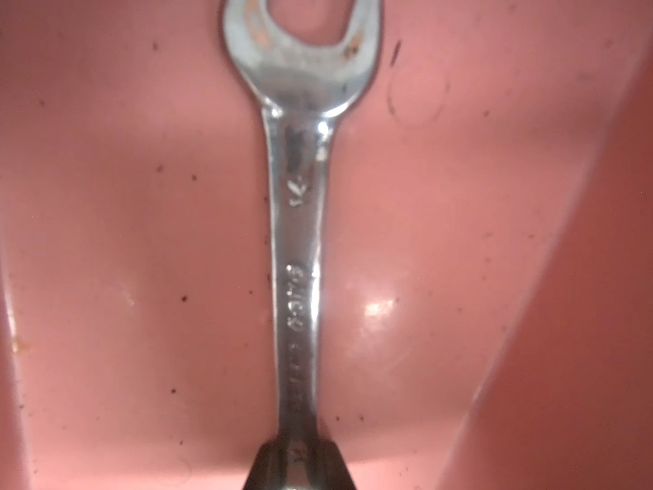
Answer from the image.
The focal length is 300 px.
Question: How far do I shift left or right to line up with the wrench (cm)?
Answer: right 0.1 cm

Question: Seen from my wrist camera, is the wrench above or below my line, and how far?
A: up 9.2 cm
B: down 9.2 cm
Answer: A

